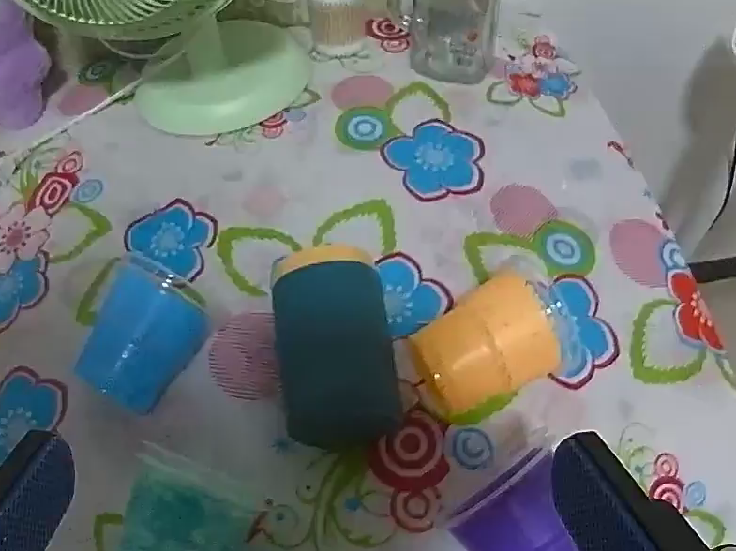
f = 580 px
(1) If a caption for this image read 'the blue cup at pixel (152, 326) is on the left, the purple cup at pixel (511, 529) is on the right', would the caption contain an error?
Solution: no
(2) If the photo were rotated 90 degrees counterclockwise, would the orange cup at pixel (495, 343) appear above or below the blue cup at pixel (152, 326)?
Solution: above
(3) Should the camera swing right or left to carry the purple cup at pixel (511, 529) away from the centre of the view?
Solution: left
(4) Assuming grippers parked at each side edge of the image and the closer one picks things up, will the right gripper pick up the orange cup at pixel (495, 343)?
Solution: yes
(5) With a gradient filter shading the upper part of the frame, which of the blue cup at pixel (152, 326) or the purple cup at pixel (511, 529) receives heavier shading?
Solution: the blue cup
